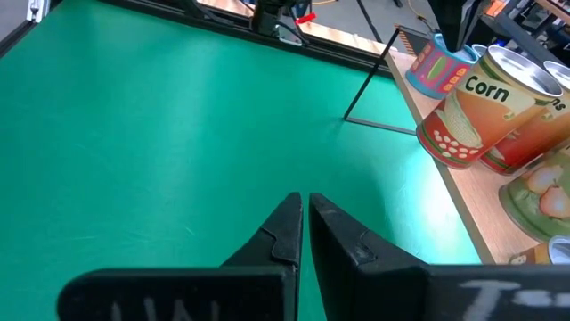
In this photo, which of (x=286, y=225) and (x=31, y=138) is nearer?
(x=286, y=225)

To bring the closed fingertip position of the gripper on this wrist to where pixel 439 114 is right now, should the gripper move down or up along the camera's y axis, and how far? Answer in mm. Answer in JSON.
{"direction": "up", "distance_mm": 63}

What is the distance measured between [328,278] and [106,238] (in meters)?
0.283

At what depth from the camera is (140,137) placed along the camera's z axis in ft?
1.220

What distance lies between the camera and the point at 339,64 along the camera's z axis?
2.147ft

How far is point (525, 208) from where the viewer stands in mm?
255

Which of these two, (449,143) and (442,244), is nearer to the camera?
(449,143)

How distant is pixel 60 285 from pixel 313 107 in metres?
0.423

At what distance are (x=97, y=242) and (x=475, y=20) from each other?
1.506ft

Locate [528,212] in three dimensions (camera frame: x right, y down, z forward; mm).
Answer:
(216, 46, 253)

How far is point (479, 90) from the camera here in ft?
0.800

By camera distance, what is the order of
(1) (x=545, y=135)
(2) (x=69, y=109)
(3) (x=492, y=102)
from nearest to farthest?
1. (3) (x=492, y=102)
2. (1) (x=545, y=135)
3. (2) (x=69, y=109)

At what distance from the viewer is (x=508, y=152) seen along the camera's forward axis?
290mm

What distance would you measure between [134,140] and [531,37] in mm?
3958

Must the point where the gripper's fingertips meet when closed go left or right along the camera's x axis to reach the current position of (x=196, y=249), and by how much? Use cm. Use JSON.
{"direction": "left", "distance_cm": 10.2}

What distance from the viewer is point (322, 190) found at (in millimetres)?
410

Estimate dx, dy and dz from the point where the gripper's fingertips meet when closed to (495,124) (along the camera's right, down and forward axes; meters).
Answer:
(0.171, -0.049, 0.137)

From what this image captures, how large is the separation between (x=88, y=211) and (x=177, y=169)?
102mm

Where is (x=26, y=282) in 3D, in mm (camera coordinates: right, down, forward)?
(-219, 104, 246)

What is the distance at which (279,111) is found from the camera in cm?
49.0

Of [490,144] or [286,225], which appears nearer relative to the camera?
[286,225]

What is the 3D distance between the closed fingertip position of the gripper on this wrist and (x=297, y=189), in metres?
0.289

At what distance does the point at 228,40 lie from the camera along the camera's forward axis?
22.82 inches

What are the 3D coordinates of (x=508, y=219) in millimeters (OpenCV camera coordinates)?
(208, 55, 266)

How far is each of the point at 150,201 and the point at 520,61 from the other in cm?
39.0

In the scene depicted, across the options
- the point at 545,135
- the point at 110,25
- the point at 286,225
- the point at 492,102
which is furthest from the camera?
the point at 110,25

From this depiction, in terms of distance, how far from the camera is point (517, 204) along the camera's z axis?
26.2cm
